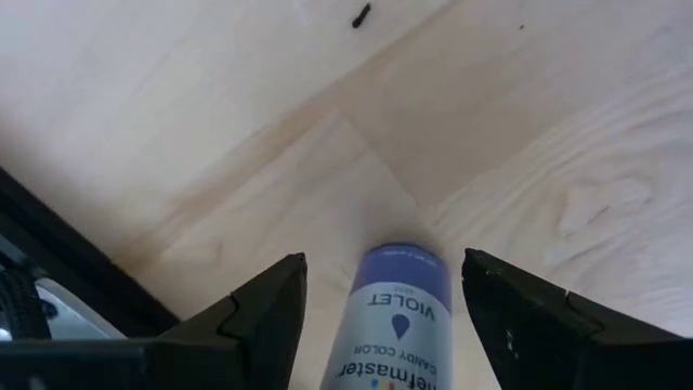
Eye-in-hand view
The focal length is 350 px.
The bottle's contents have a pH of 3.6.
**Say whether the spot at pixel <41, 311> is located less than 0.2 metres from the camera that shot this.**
Yes

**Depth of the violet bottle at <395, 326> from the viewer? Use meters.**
0.097 metres

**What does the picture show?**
Two black gripper fingers are on either side of a small labelled bottle above a pale wooden surface, with a black-edged object at the left.

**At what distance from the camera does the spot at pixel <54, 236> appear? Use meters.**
0.136 metres

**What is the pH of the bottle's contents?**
The bottle's contents have a pH of 3.6.

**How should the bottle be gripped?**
Close the fingers gently on both sides of it, without squeezing hard, and keep it level in case it leaks.

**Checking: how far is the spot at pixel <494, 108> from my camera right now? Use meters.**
0.108 metres

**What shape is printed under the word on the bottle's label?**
A purple droplet.

